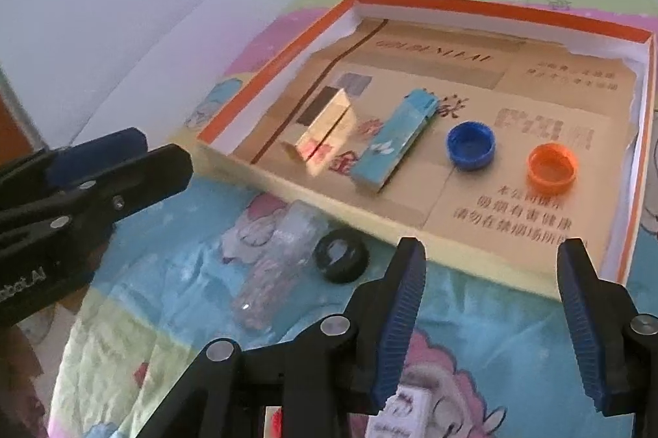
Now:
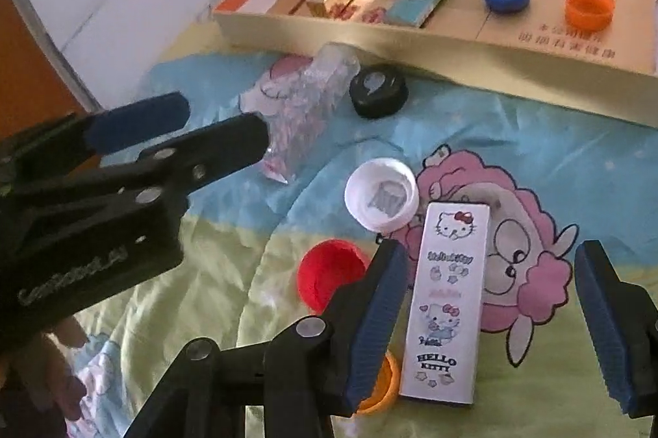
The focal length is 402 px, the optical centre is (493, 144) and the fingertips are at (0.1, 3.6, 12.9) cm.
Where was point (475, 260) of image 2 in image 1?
[413, 434]
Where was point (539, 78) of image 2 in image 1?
[490, 257]
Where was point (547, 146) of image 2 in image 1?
[488, 330]
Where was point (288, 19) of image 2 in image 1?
[258, 170]
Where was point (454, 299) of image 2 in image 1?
out of view
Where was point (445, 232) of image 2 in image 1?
[389, 408]
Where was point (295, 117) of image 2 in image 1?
[266, 282]
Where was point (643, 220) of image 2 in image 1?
[568, 406]
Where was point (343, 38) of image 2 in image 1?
[310, 200]
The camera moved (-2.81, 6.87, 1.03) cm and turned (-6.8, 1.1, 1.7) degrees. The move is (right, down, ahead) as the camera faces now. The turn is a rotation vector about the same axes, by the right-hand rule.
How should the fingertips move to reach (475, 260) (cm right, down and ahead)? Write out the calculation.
Same point in image 1: (413, 434)
Lens distortion: too large to triangulate
Depth ≈ 14.1 cm
Right of the camera = (x - centre x) × depth / focal length = (475 - 493) × 14.1 / 402 = -0.6 cm
Down from the camera = (y - centre y) × depth / focal length = (260 - 144) × 14.1 / 402 = 4.1 cm
From the fingertips = (right, down, depth) - fingertips = (-0.6, 4.1, 14.1) - (0.1, 3.6, 12.9) = (-0.7, 0.5, 1.2) cm
Would the fingertips close on that exact spot? maybe
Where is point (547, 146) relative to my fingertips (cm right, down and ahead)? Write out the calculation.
Same point in image 1: (488, 330)
Lens distortion: too large to triangulate
Depth ≈ 18.1 cm
Right of the camera = (x - centre x) × depth / focal length = (547 - 493) × 18.1 / 402 = 2.4 cm
Down from the camera = (y - centre y) × depth / focal length = (146 - 144) × 18.1 / 402 = 0.1 cm
From the fingertips = (right, down, depth) - fingertips = (2.4, 0.1, 18.1) - (0.1, 3.6, 12.9) = (2.3, -3.5, 5.2) cm
Would the fingertips close on that exact spot? no
